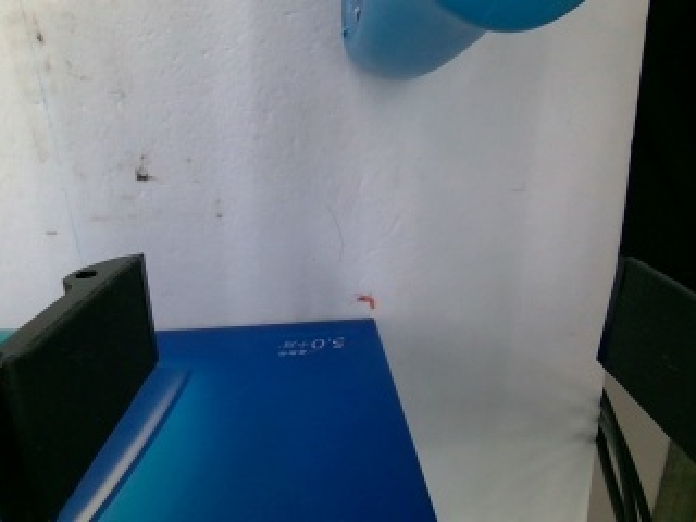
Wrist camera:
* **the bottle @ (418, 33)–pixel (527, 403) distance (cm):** 23.9
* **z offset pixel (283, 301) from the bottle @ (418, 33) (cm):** 12.5
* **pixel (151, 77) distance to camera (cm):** 22.3
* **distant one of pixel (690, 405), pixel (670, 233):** pixel (670, 233)
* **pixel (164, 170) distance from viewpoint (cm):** 23.6
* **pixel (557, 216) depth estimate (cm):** 26.2
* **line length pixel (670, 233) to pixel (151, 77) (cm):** 35.6
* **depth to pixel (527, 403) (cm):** 29.4
